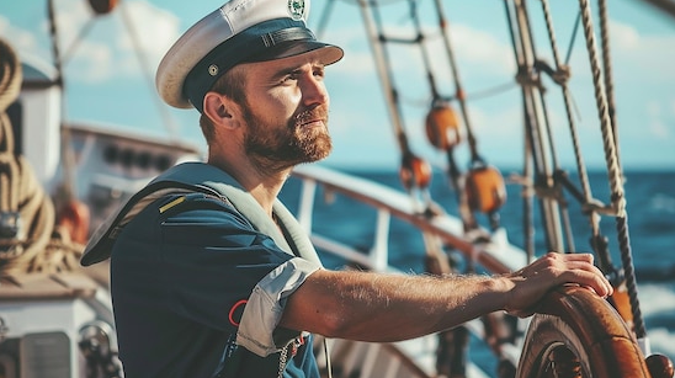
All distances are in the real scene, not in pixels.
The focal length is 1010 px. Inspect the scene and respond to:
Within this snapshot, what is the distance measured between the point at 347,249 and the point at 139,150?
2667 millimetres

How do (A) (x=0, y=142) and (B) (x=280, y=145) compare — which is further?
(A) (x=0, y=142)

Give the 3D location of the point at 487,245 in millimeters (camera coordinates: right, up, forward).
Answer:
(578, -219, 3886)

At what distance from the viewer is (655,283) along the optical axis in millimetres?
18343

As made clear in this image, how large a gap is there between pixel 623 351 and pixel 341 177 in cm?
433

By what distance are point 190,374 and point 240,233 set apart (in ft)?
0.83

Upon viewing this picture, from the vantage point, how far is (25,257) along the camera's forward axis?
295cm

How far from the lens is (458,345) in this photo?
12.6ft

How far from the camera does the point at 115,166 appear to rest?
7248 millimetres

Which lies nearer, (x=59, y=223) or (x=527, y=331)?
(x=527, y=331)

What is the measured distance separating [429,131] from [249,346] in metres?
3.66

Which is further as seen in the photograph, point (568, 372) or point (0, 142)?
point (0, 142)

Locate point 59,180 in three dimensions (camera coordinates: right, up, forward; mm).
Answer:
(-1589, 49, 5803)

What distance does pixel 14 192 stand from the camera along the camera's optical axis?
10.1 feet

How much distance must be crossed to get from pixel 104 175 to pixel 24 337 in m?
4.78

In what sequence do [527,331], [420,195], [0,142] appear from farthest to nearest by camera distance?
[420,195], [0,142], [527,331]

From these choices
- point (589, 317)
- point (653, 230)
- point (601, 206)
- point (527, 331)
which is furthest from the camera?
point (653, 230)

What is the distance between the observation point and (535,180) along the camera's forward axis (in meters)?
2.92

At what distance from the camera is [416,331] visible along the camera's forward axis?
4.54 feet

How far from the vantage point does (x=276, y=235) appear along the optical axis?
161 cm

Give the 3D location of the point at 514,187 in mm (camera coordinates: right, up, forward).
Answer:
(8048, 56, 45798)

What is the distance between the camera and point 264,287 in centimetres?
137

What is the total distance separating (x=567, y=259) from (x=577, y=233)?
27920 mm
